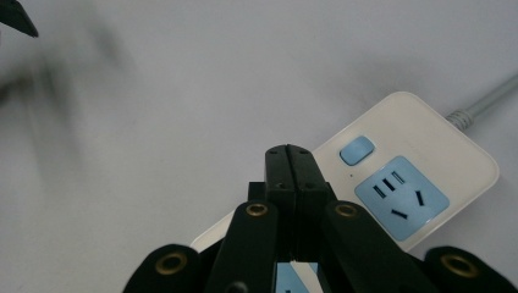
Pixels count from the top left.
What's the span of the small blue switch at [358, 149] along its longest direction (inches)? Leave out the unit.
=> 0.7
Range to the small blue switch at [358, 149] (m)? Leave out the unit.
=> 0.152
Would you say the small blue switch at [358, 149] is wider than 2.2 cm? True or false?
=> false
